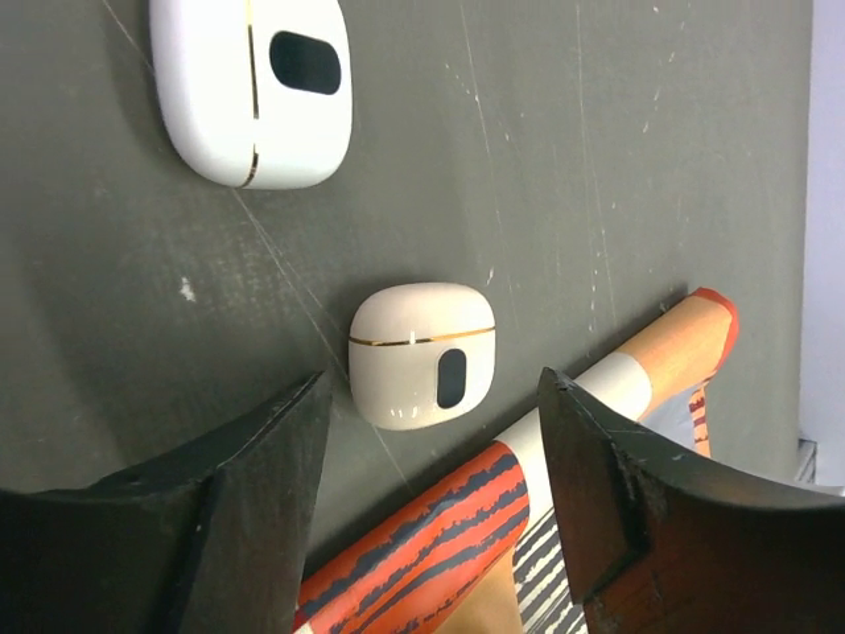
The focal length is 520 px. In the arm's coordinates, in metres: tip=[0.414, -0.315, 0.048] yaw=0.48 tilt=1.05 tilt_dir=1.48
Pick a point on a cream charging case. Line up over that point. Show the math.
Cream charging case: at (420, 337)
Where the gripper would land: (425, 382)
Gap right in the image ≈ -0.002 m
Gap up in the image ≈ 0.013 m
Image right, in the arm's axes = (cos(yaw), sin(yaw)) = (cos(0.48), sin(0.48)) = (0.887, 0.462)
Image up, in the arm's axes = (-sin(yaw), cos(yaw)) = (-0.462, 0.887)
Move = gap right × image right + gap up × image up = -0.002 × (0.887, 0.462) + 0.013 × (-0.462, 0.887) = (-0.008, 0.011) m
Goal = tip + move = (0.414, -0.315) + (-0.008, 0.011) = (0.406, -0.304) m
Distance to move = √((-0.008)² + 0.011²) = 0.014 m
Lined up before the move (within 0.02 m)? 0.014 < 0.02, so yes
